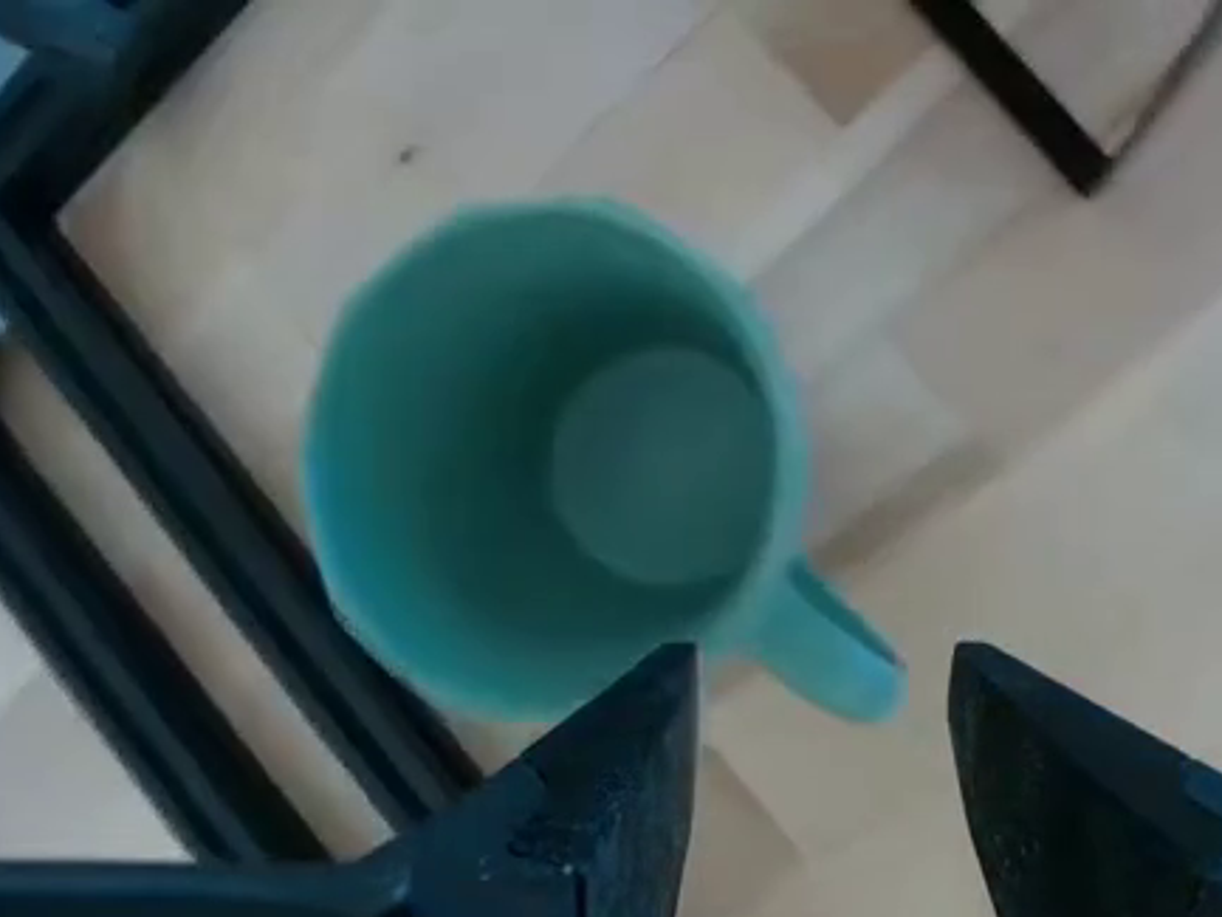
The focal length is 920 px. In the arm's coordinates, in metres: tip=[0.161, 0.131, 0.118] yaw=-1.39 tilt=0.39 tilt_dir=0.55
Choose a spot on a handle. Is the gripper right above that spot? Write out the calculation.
Handle: at (831, 636)
Where the gripper would land: (836, 633)
Gap right in the picture ≈ -0.001 m
Gap up in the picture ≈ -0.001 m
Picture right, in the arm's axes = (cos(yaw), sin(yaw)) = (cos(-1.39), sin(-1.39)) = (0.180, -0.984)
Picture up, in the arm's axes = (-sin(yaw), cos(yaw)) = (0.984, 0.180)
Move = gap right · picture right + gap up · picture up = -0.001 · (0.180, -0.984) + (-0.001) · (0.984, 0.180) = (-0.001, 0.001) m
Target = tip + move = (0.161, 0.131) + (-0.001, 0.001) = (0.160, 0.132) m
Length of the move = √((-0.001)² + 0.001²) = 0.001 m
Lined up (within 0.02 m)? 0.001 < 0.02, so yes
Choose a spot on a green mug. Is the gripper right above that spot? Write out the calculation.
Green mug: at (554, 450)
Where the gripper would land: (836, 633)
Gap right in the picture ≈ -0.078 m
Gap up in the picture ≈ 0.040 m
Picture right, in the arm's axes = (cos(yaw), sin(yaw)) = (cos(-1.39), sin(-1.39)) = (0.180, -0.984)
Picture up, in the arm's axes = (-sin(yaw), cos(yaw)) = (0.984, 0.180)
Move = gap right · picture right + gap up · picture up = -0.078 · (0.180, -0.984) + 0.040 · (0.984, 0.180) = (0.025, 0.084) m
Target = tip + move = (0.161, 0.131) + (0.025, 0.084) = (0.186, 0.215) m
Length of the move = √(0.025² + 0.084²) = 0.088 m
Lined up (within 0.02 m)? 0.088 ≥ 0.02, so no
